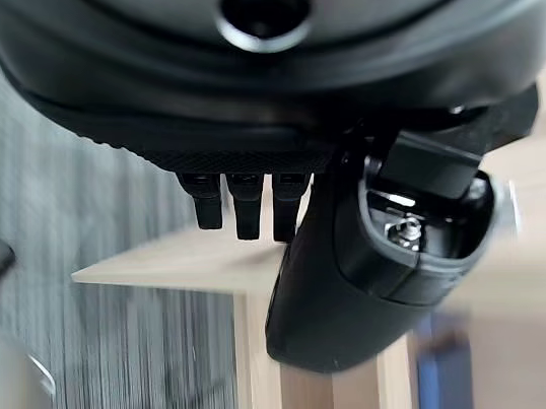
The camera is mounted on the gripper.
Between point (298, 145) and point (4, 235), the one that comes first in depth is point (298, 145).
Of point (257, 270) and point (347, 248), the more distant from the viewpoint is point (257, 270).
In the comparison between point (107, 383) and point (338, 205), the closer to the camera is point (338, 205).
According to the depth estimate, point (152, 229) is 29.5 inches from the camera.
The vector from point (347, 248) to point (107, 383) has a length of 30.8 inches.
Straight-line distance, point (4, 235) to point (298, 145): 28.0 inches.
